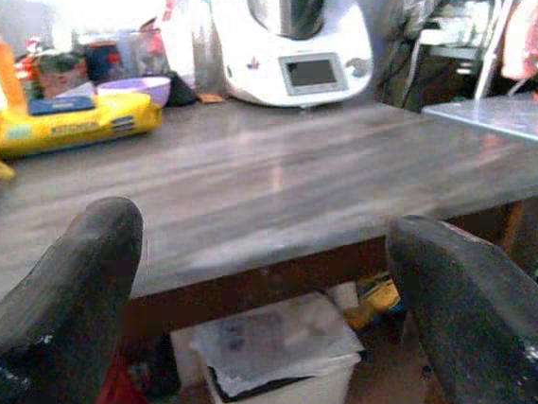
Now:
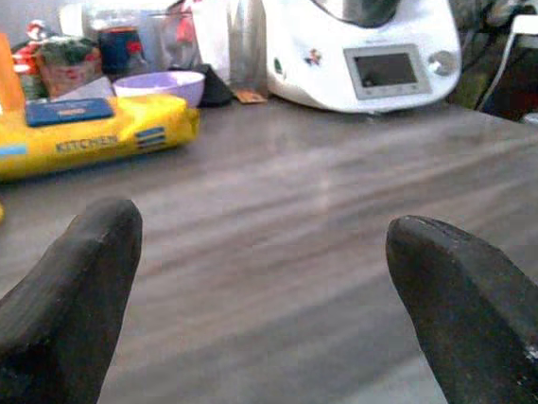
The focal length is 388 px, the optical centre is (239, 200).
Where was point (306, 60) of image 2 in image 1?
[248, 66]
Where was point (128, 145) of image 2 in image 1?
[106, 129]
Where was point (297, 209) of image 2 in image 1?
[223, 166]
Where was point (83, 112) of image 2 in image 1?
[72, 105]
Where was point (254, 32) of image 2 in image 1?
[215, 46]
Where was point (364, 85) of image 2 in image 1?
[294, 85]
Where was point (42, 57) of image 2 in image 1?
[38, 66]
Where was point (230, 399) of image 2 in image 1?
[156, 249]
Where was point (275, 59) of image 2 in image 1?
[227, 66]
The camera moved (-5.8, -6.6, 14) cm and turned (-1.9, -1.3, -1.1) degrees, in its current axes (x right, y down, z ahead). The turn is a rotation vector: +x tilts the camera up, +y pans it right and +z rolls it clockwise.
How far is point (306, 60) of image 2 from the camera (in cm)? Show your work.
Same point in image 1: (248, 66)
Lens distortion: small
With the camera's turn undone = (248, 66) rotated by (1.9, 1.3, 1.1) degrees = (260, 52)
Shift in x = 260 - 306 = -46 px
Pixels from centre = 260 - 239 = 21 px
Depth = (focal length * move right - pixels from centre * move ahead) / shift = (388 * (-5.8) - 21 * 14) / (-46) = (-2250.4 - 294) / (-46) = -2544.4 / (-46) = 55.3 cm
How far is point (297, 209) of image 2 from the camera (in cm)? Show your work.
Same point in image 1: (223, 166)
Lens distortion: small
With the camera's turn undone = (223, 166) rotated by (1.9, 1.3, 1.1) degrees = (233, 153)
Shift in x = 233 - 297 = -64 px
Pixels from centre = 233 - 239 = -6 px
Depth = (focal length * move right - pixels from centre * move ahead) / shift = (388 * (-5.8) - (-6) * 14) / (-64) = (-2250.4 - (-84)) / (-64) = -2166.4 / (-64) = 33.9 cm
